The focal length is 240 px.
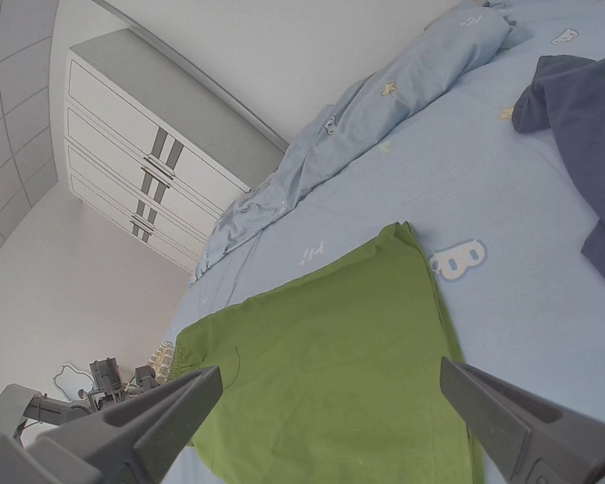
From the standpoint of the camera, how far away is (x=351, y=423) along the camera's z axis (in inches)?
5.83

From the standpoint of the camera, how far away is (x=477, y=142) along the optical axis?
219mm

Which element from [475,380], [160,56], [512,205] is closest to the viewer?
[475,380]

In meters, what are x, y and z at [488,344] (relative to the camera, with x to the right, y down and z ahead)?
(0.117, 0.065, 0.116)

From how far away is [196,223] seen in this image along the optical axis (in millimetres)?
1789

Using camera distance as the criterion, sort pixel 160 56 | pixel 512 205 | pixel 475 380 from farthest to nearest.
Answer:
pixel 160 56 → pixel 512 205 → pixel 475 380

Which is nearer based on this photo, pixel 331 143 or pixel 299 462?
pixel 299 462

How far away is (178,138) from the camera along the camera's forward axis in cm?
122.0

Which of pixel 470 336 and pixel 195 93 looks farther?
pixel 195 93

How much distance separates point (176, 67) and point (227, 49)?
399 millimetres

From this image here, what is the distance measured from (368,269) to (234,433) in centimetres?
23.3

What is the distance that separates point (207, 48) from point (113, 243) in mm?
2147

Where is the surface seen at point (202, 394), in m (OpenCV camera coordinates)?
(-0.038, 0.055, 0.075)

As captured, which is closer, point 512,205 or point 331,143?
point 512,205

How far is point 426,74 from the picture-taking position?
34.8 centimetres

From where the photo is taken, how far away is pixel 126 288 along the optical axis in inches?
96.86

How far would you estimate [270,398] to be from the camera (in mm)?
219

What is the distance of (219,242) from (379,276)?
85.2 centimetres

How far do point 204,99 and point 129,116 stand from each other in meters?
0.49

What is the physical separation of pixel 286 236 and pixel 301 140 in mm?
373

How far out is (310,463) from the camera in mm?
138

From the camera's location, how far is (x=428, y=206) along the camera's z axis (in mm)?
233

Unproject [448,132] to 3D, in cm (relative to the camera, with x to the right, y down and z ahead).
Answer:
(19.6, -15.2, 27.5)
